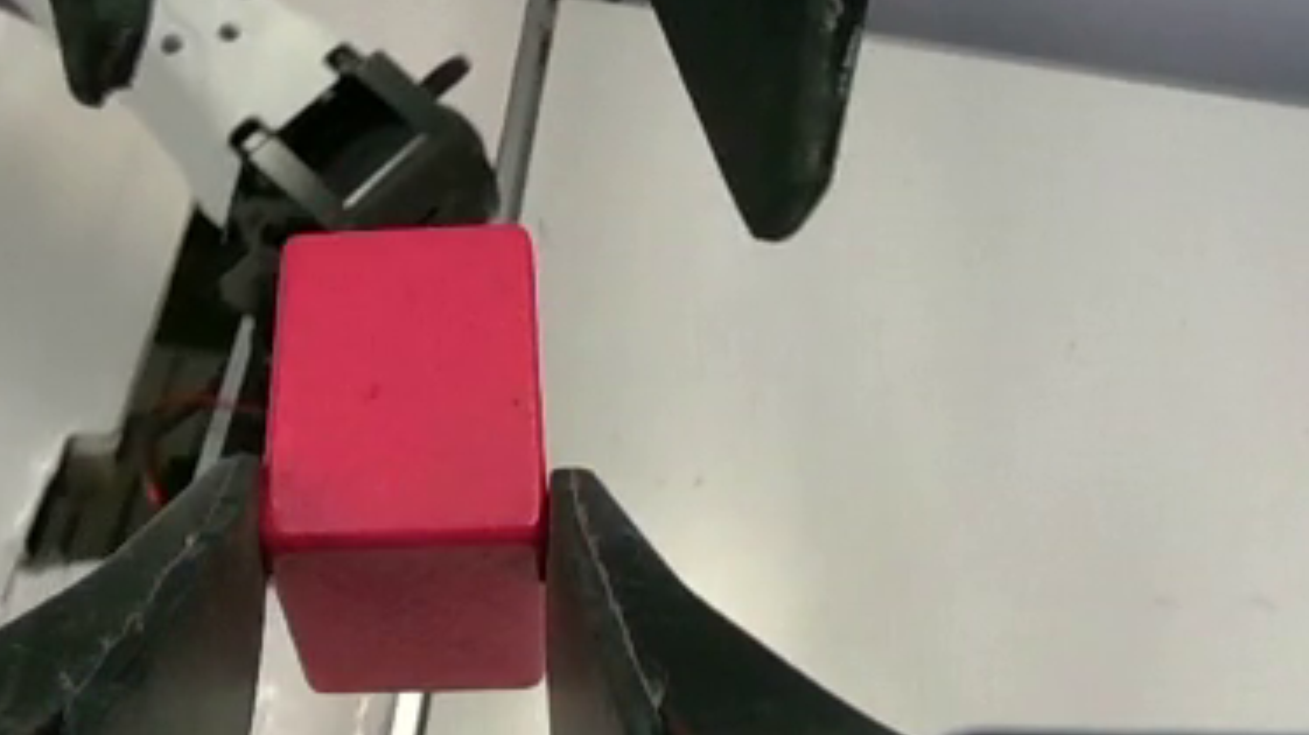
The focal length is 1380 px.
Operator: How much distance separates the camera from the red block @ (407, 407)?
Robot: 14.9 centimeters.
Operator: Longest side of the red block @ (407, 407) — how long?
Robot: 5.4 centimeters.
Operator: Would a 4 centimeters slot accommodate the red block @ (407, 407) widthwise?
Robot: Yep.
